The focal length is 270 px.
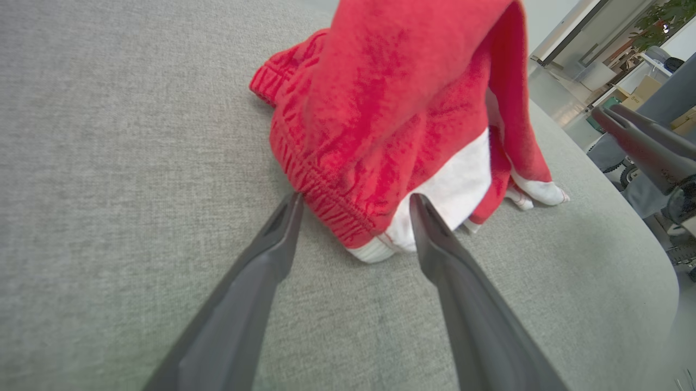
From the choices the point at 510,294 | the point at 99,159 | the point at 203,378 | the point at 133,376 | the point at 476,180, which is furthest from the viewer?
the point at 510,294

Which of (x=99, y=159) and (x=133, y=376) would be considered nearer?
(x=133, y=376)

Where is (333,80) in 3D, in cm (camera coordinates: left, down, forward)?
(0.5, -3.7, 9.0)

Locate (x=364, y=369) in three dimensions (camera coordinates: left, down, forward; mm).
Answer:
(-6, 69, 99)

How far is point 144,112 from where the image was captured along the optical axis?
0.116 metres

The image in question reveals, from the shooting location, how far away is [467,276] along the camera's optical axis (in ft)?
0.227

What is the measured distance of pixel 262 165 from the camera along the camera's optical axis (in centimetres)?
12.6

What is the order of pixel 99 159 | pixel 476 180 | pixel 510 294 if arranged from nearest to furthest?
1. pixel 99 159
2. pixel 476 180
3. pixel 510 294

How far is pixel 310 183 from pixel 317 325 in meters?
0.054

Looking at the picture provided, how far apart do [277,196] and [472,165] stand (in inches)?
3.55

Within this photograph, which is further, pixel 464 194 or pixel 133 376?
pixel 464 194

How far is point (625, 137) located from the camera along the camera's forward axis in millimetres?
189

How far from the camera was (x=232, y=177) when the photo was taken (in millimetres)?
116

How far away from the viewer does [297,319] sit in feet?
0.321

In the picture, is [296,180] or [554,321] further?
[554,321]

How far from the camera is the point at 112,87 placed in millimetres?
116

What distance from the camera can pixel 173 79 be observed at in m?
0.134

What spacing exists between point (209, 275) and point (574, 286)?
0.794 ft

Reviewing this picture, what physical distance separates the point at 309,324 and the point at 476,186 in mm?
93

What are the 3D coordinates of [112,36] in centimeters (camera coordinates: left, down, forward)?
(12.4, -8.0, 13.4)

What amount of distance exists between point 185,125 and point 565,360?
0.801 feet

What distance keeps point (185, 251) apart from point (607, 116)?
0.295 m

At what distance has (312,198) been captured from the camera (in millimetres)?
106
